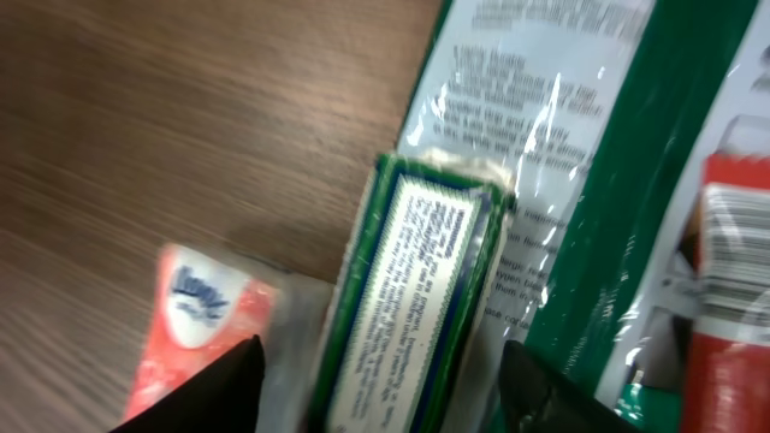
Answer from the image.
Of the orange Kleenex pack located at column 187, row 318 and the narrow green-and-blue printed box located at column 409, row 289, which is nearer to your fingertips? Format: JSON
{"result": "narrow green-and-blue printed box"}
Tell me how to nudge the arm so it's aiming right at the flat green package located at column 602, row 181. Measure in centimeters. Roughly is fine. Format: JSON Positive means right and up.
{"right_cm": 6, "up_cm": 4}
Which ways, and how much each, should the gripper shift so its fingertips land on the red tube located at column 728, row 302? Measure in centimeters. Roughly is fine. Format: JSON Positive means right and up and forward.
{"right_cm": 7, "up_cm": 2, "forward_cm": 0}
What's the camera depth reading for the flat green package located at column 602, row 181? Measure in centimeters. Roughly is fine. Format: JSON
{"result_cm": 10}
